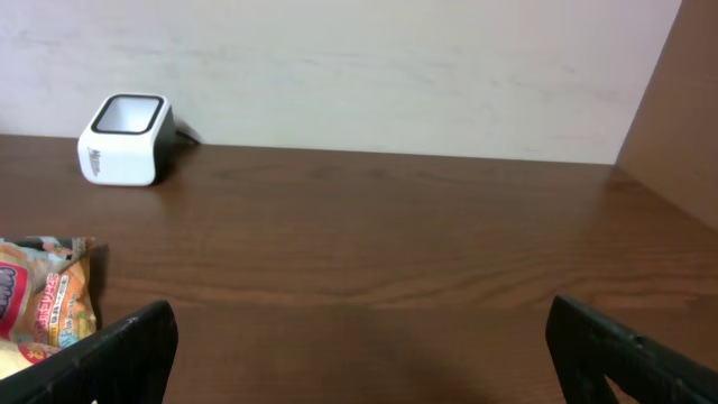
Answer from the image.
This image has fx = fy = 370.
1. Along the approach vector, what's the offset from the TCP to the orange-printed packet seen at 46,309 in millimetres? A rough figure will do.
Looking down the gripper's axis, the fingertips are behind the orange-printed packet seen at 46,309 by 127 millimetres.
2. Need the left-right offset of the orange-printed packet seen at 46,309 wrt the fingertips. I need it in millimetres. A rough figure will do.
In the left-right direction, the orange-printed packet seen at 46,309 is displaced from the claw by 220 millimetres left.
